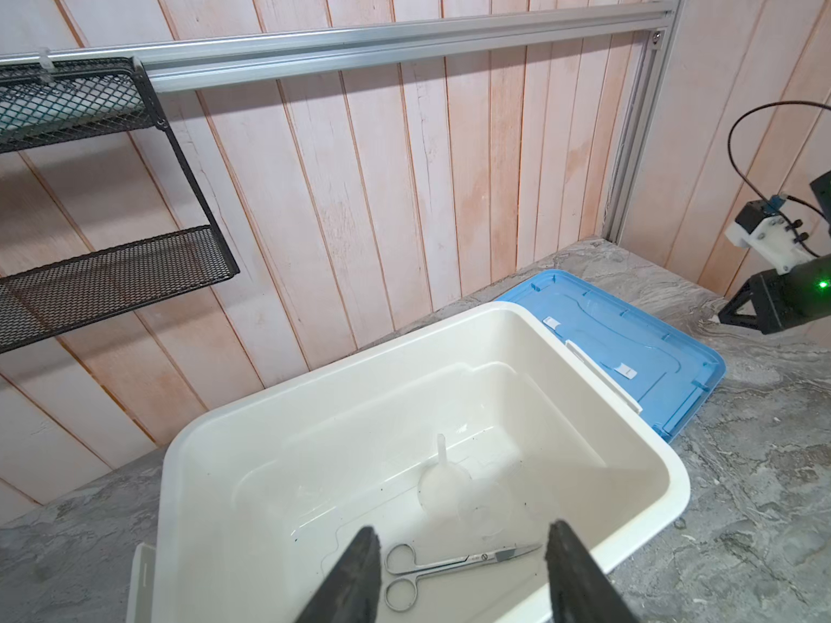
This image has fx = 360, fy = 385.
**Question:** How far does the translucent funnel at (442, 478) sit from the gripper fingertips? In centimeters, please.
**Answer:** about 35.3 cm

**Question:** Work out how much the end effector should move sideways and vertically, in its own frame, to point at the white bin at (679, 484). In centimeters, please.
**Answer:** right by 14.8 cm; down by 10.5 cm

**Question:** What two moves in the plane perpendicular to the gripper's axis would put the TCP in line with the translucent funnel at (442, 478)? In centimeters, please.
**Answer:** left by 2.0 cm; down by 24.7 cm

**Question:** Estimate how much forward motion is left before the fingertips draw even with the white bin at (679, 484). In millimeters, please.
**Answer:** about 113 mm

